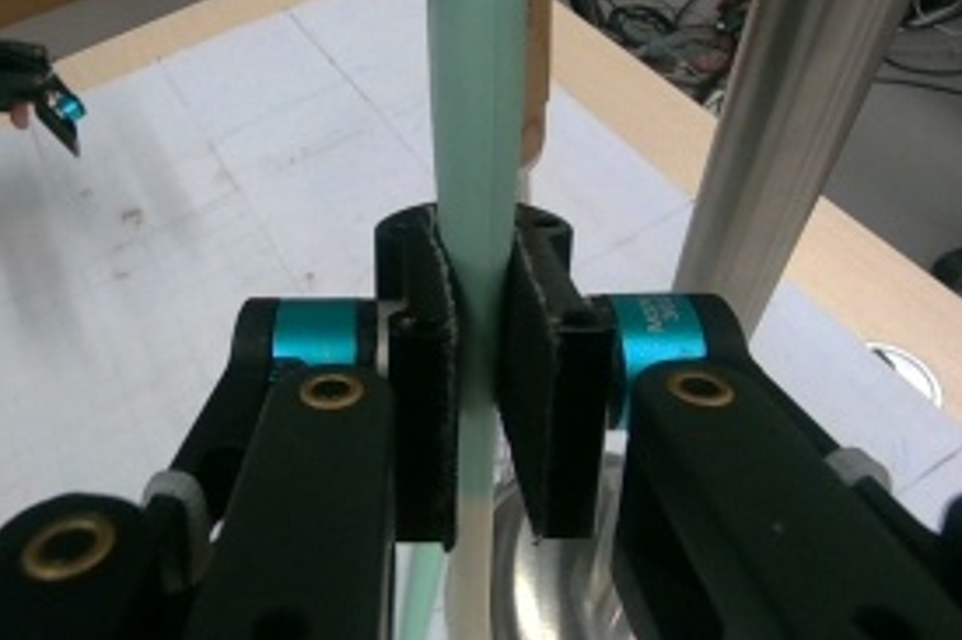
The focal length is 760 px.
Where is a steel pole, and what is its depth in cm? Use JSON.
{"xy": [837, 15], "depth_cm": 9.8}
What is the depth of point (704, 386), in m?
0.070
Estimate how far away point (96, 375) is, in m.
0.481
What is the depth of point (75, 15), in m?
1.977
